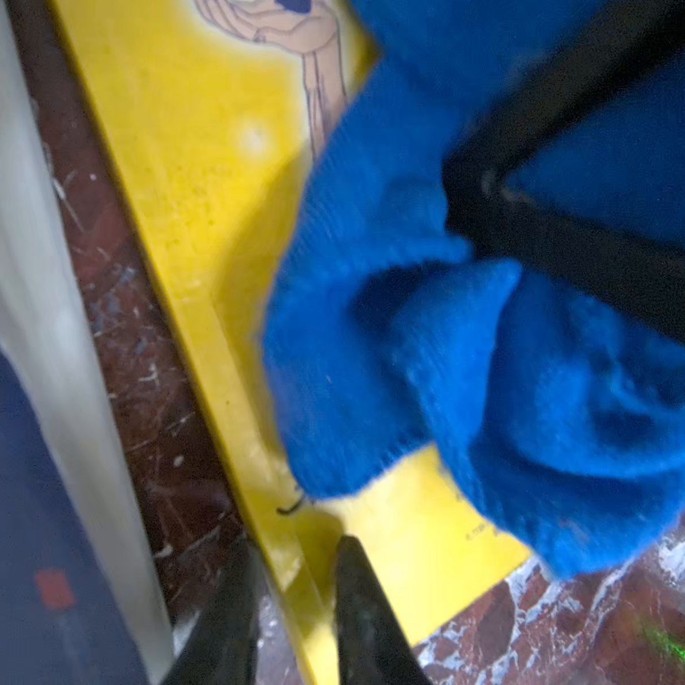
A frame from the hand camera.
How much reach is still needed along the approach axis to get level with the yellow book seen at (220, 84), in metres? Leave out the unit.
0.031
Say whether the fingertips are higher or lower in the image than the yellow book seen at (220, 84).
lower
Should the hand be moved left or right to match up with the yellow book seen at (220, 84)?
left
